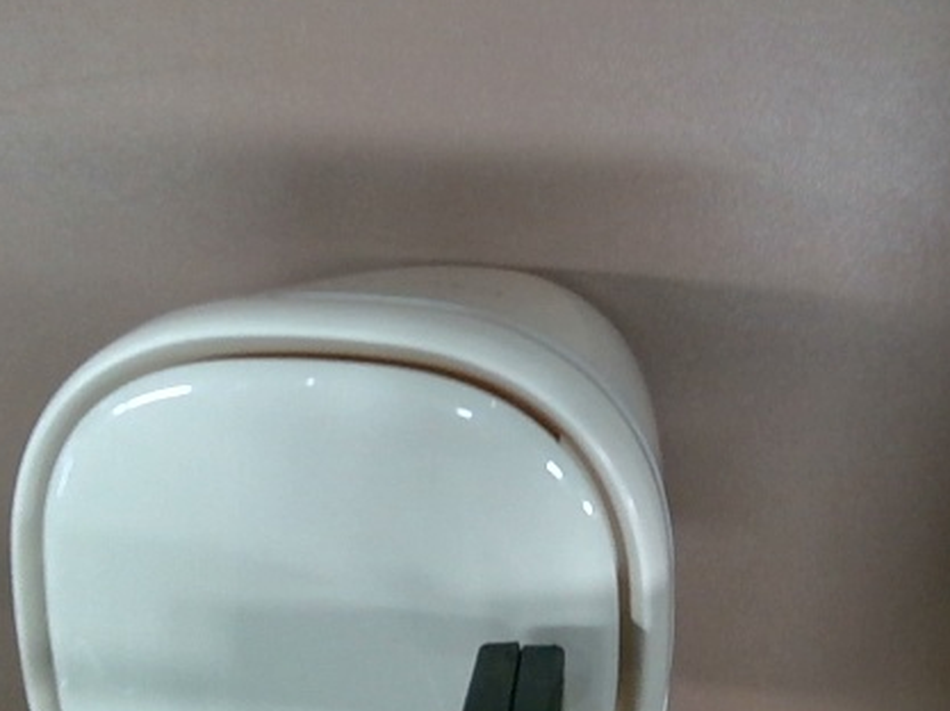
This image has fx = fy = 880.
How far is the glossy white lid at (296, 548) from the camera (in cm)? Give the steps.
True size ≈ 12.9 cm
Endpoints: (17, 588), (660, 497)
Apparent size = √((660 - 17)² + (588 - 497)²) = 649 px
Distance from the camera = focal length × true size / apparent size = 880 × 12.9 / 649 = 17.5 cm
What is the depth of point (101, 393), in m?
0.17
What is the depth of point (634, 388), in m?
0.26
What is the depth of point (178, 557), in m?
0.17
